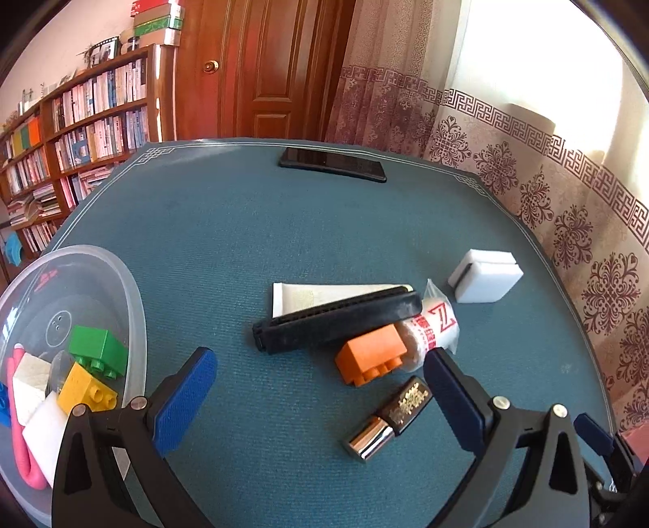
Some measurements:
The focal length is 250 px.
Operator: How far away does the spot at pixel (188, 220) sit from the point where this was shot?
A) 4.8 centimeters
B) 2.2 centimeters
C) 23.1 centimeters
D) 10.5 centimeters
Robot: C)
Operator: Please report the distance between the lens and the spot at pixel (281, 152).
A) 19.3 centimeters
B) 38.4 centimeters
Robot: B)
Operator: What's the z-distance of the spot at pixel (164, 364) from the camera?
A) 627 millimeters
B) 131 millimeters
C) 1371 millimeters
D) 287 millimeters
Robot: B)
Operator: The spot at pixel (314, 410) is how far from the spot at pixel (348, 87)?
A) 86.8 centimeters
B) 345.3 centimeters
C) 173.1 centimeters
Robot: A)
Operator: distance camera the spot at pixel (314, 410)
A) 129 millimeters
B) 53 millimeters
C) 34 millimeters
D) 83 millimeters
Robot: A)
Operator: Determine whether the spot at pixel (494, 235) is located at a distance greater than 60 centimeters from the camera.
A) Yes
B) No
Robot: B)
